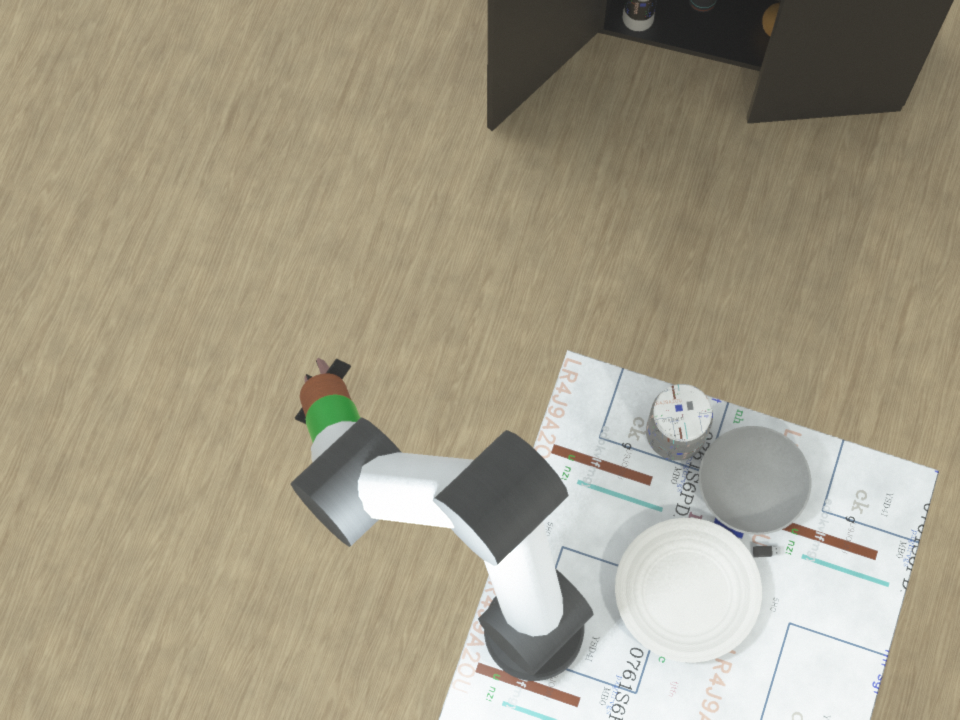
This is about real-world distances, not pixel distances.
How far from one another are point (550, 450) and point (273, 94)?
1.222 metres

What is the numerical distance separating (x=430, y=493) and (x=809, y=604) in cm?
73.2

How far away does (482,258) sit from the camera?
3.494 m

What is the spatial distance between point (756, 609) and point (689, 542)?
13.1 centimetres

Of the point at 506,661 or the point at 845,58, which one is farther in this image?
the point at 845,58

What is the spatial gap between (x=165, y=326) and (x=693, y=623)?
1.288 metres

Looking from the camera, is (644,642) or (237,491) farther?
(237,491)

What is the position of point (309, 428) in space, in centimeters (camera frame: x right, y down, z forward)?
(-20.9, 8.4, 231.3)

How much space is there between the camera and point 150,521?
10.932 feet

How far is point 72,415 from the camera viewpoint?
11.140 feet

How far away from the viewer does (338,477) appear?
7.142ft

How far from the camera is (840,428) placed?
3.387 m

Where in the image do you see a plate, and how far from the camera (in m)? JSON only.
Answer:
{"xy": [688, 590], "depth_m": 2.613}

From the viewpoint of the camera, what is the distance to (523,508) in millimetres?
2072

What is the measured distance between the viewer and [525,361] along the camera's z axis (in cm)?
342.8

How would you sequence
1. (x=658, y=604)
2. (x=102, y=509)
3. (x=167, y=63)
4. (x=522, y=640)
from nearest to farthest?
(x=522, y=640) → (x=658, y=604) → (x=102, y=509) → (x=167, y=63)

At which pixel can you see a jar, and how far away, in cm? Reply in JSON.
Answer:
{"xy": [679, 422], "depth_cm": 258.8}

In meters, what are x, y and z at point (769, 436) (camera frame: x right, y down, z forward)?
(0.407, 0.108, 2.660)

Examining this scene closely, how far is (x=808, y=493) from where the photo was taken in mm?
2624
